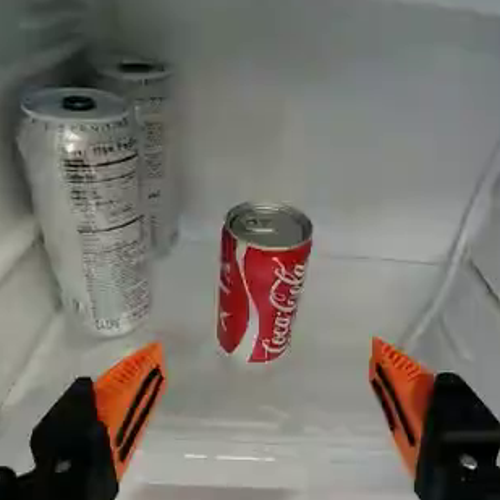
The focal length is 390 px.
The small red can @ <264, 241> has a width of 5.2 cm.
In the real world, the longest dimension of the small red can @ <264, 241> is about 11.3 cm.
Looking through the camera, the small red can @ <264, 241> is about 22.2 cm away.
